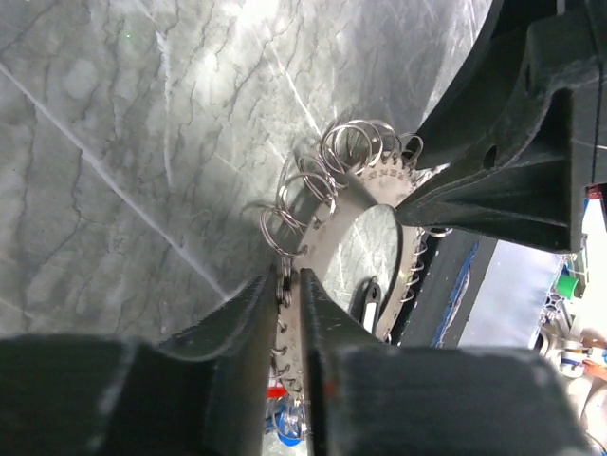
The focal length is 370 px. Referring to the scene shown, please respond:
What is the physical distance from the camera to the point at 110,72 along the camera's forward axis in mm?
101

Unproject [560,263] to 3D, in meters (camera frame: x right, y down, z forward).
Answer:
(0.459, 0.059, 0.654)

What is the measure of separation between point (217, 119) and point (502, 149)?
9.5cm

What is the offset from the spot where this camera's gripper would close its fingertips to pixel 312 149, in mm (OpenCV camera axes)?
(10, -53, 13)

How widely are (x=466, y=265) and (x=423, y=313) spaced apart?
6.7 cm

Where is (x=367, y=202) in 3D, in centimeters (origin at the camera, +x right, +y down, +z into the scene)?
(3.4, -1.4, 19.3)

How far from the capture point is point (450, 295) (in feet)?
1.02

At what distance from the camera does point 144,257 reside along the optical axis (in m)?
0.12

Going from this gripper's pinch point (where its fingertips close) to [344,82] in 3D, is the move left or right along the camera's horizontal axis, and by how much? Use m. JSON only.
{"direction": "right", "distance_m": 0.025}

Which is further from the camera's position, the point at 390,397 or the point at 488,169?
the point at 488,169

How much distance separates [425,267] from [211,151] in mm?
198

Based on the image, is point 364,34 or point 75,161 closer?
point 75,161

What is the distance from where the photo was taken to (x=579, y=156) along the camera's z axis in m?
0.10

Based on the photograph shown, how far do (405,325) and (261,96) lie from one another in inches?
7.83

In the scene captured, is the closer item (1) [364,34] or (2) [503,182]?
(2) [503,182]

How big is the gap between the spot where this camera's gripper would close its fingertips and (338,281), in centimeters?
5.6

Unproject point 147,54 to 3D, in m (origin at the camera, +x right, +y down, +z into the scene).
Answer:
(-0.045, -0.051, 0.107)

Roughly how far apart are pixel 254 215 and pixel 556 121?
10.5 cm

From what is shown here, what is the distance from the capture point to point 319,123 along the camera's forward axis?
16.1 cm

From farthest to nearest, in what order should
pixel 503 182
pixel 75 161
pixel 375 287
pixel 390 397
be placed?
pixel 375 287 > pixel 503 182 > pixel 75 161 > pixel 390 397

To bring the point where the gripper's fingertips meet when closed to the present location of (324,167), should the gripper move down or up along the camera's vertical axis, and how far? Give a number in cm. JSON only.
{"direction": "up", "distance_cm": 4.6}

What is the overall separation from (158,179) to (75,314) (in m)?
0.05

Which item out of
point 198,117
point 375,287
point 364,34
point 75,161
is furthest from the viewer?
point 375,287

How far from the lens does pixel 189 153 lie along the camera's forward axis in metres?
0.12

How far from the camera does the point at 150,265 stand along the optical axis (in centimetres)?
12.3

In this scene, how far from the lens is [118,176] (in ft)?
0.36

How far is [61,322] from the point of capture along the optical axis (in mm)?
108
